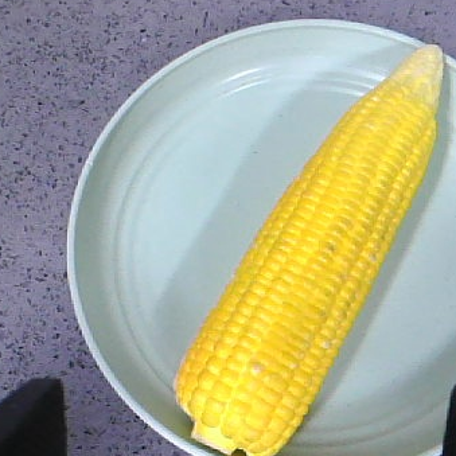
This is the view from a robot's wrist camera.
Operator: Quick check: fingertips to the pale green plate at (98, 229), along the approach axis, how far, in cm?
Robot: approx. 16.1 cm
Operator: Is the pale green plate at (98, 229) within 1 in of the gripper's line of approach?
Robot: no
